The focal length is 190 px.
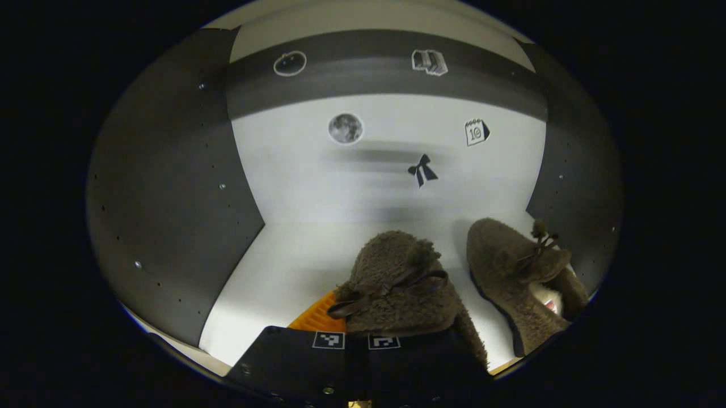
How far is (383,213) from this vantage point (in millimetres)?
274

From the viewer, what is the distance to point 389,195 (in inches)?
10.11

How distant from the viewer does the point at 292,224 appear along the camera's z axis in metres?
0.281

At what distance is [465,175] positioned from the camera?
0.247m

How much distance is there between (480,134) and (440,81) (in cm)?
10.7

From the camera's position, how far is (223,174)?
19.5 cm

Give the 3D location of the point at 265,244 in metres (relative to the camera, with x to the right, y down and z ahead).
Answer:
(-0.151, 0.068, 0.255)

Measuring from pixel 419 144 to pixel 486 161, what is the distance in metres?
0.131

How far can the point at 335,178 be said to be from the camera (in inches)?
9.20

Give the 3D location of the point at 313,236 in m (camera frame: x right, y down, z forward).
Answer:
(-0.070, 0.050, 0.264)

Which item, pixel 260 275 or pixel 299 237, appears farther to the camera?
pixel 299 237

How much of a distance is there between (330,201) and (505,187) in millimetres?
323

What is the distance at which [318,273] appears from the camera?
0.208 m

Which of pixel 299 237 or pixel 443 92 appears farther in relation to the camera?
pixel 299 237

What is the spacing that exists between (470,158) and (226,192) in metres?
0.361

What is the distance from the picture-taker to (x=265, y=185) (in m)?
0.231
